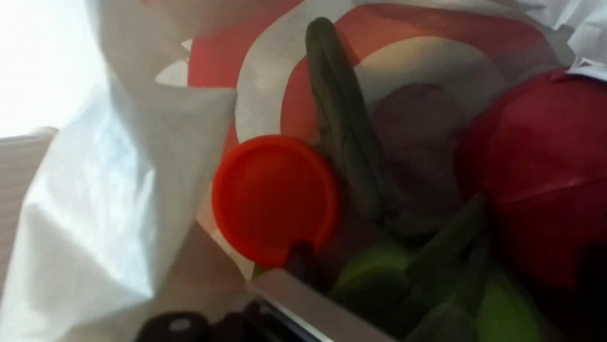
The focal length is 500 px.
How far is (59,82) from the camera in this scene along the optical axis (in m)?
0.281

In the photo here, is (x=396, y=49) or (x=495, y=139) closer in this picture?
(x=495, y=139)

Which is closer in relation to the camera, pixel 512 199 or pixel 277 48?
pixel 512 199

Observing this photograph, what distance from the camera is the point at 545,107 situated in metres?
0.156

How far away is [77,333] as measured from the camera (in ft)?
0.353

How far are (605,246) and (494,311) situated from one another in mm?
41

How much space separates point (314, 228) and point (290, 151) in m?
0.031

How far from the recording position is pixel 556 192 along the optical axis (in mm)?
147

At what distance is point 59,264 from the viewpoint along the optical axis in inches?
4.52

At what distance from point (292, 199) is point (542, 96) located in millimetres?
96

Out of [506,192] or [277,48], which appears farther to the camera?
[277,48]

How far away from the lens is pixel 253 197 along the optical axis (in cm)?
19.4

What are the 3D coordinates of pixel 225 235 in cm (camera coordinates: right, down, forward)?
(-3.0, 2.5, 19.7)

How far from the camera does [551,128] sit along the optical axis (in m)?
0.152

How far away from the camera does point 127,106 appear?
0.379 feet

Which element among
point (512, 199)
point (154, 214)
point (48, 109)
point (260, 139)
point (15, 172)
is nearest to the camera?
point (154, 214)

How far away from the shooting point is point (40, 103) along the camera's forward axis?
286 millimetres

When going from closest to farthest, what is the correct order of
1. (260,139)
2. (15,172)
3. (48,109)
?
(260,139)
(15,172)
(48,109)

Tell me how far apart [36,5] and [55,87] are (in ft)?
0.141

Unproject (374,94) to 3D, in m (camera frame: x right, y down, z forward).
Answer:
(0.031, -0.033, 0.214)

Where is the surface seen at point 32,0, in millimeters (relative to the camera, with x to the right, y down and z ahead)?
(-140, -89, 279)

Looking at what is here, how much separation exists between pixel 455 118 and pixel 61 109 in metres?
0.208

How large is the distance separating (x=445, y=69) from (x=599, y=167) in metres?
0.083
